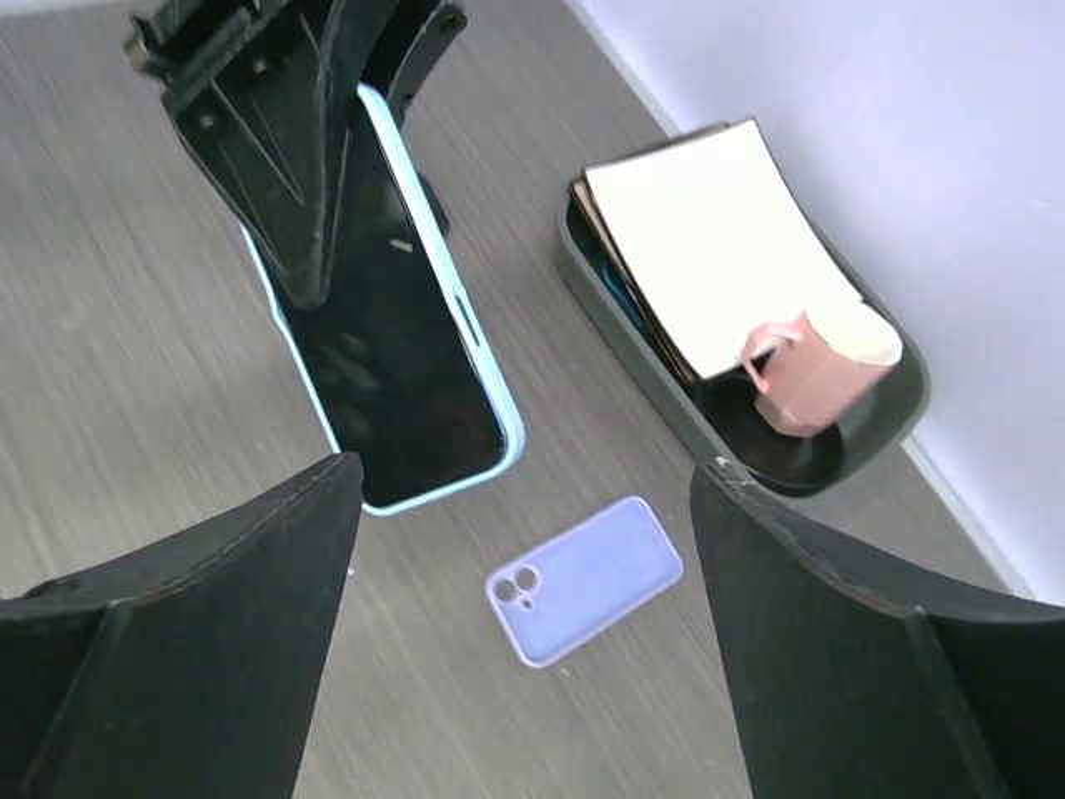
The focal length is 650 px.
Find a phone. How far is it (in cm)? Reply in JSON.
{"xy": [408, 392], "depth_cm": 23.5}
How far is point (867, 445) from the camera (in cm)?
57.2
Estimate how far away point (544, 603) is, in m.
0.487
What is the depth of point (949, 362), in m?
0.601
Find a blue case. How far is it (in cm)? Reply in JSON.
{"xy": [583, 581], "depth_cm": 50.1}
